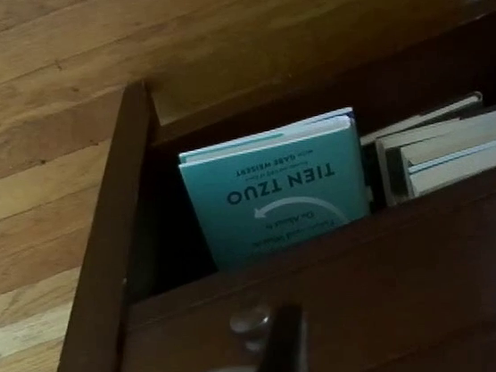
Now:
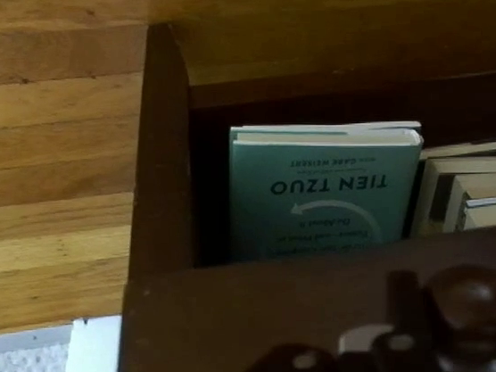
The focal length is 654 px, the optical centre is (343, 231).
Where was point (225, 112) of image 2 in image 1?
[178, 143]
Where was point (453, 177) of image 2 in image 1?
[399, 149]
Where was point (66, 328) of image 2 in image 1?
out of view
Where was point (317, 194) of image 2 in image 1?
[271, 195]
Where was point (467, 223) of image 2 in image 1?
[413, 189]
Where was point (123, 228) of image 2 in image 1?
hidden
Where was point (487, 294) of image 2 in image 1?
moved
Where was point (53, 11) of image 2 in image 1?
[46, 97]
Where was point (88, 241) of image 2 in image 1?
hidden
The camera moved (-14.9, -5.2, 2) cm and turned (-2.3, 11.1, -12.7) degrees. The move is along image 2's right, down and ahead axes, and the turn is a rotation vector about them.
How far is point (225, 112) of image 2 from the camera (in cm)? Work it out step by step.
Match in image 1: (178, 143)
Lens distortion: small
Corrected for the turn = (178, 143) rotated by (2.3, -11.1, 12.7) degrees = (63, 58)
Disparity in x = 63 - 225 = -162 px
Pixels from centre = 63 - 343 = -280 px
Depth = (focal length × move right - pixels from centre × move ahead) / disparity = (654 × (-14.9) - (-280) × 2) / (-162) = (-9744.6 - (-560)) / (-162) = -9184.6 / (-162) = 56.7 cm
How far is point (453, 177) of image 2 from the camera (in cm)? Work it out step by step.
Match in image 1: (399, 149)
Lens distortion: small
Corrected for the turn = (399, 149) rotated by (2.3, -11.1, 12.7) degrees = (293, 123)
Disparity in x = 293 - 453 = -160 px
Pixels from centre = 293 - 343 = -50 px
Depth = (focal length × move right - pixels from centre × move ahead) / disparity = (654 × (-14.9) - (-50) × 2) / (-160) = (-9744.6 - (-100)) / (-160) = -9644.6 / (-160) = 60.3 cm
